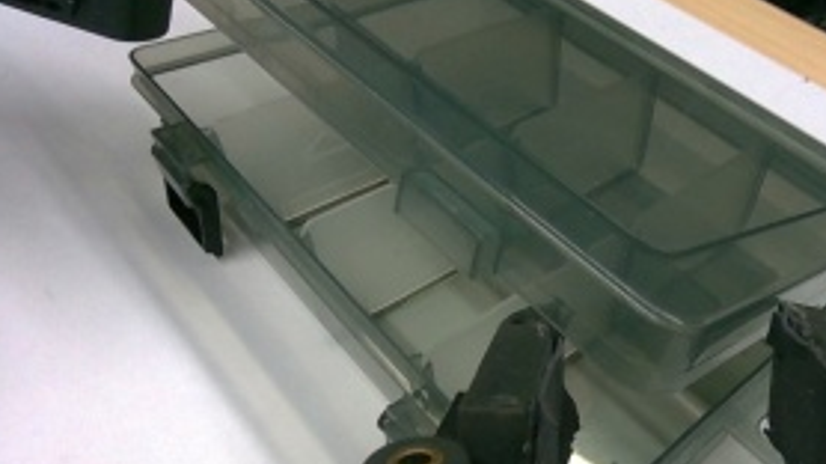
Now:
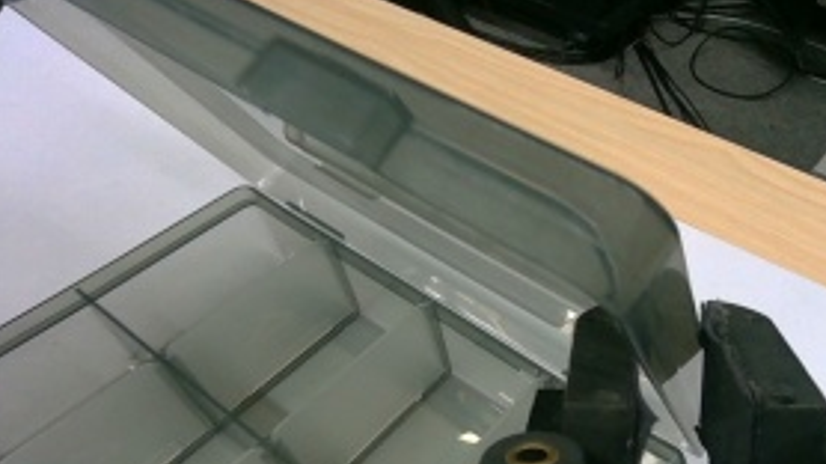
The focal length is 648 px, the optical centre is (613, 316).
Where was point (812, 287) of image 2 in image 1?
out of view
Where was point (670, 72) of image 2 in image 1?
hidden
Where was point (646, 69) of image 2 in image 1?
hidden
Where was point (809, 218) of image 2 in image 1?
out of view
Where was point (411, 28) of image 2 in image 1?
out of view
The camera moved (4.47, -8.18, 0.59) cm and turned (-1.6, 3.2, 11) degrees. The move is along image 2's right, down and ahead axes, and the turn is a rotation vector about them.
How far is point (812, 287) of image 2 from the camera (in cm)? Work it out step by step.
In image 1: out of view, so can't triangulate
Depth by eye: about 27.8 cm
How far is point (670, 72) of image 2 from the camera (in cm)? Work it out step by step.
In image 1: hidden, so can't triangulate
Depth by eye: about 158.7 cm
